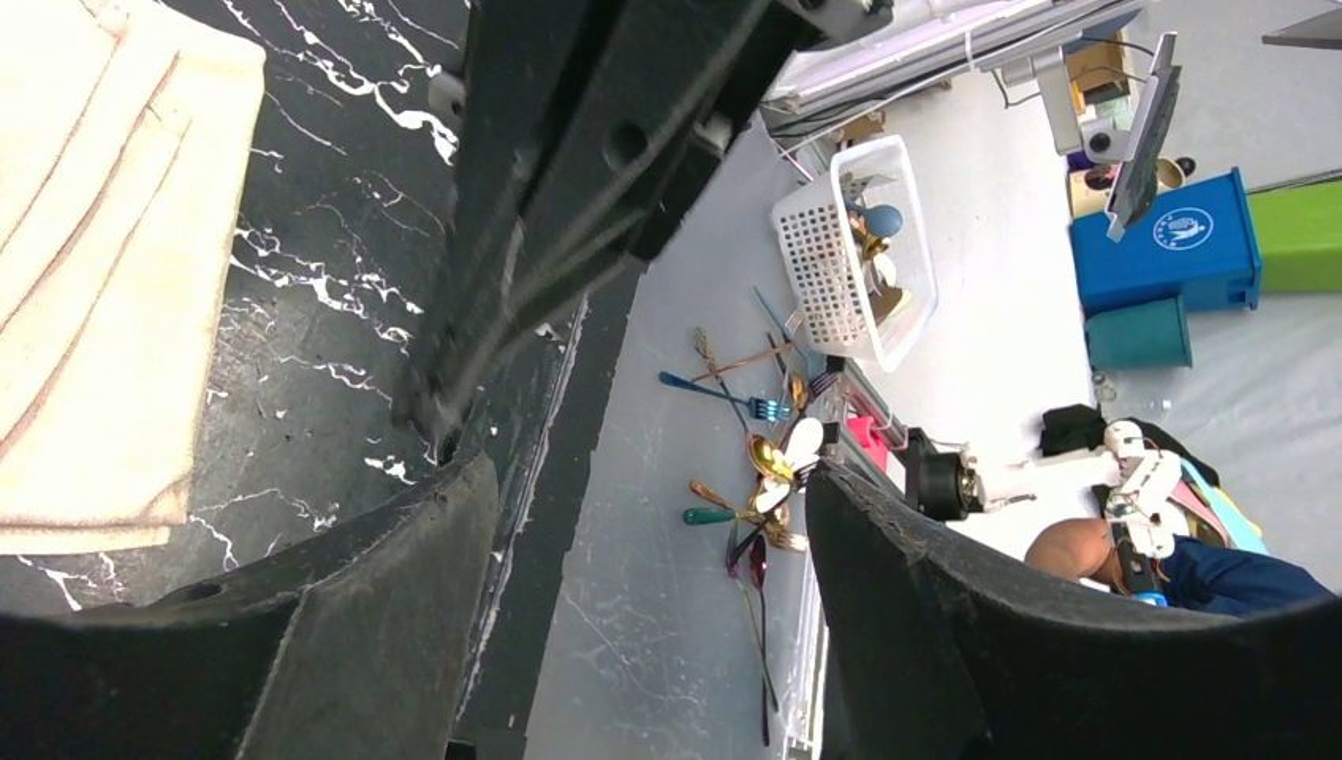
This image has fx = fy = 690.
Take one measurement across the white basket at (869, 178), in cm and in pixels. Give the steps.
True size ~ 25.7 cm
Edges: (832, 160), (890, 370)
Size in pixels = sqrt((890 - 832)**2 + (370 - 160)**2) = 218 px
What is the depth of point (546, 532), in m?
0.486
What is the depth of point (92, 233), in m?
0.289
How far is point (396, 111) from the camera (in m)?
0.433
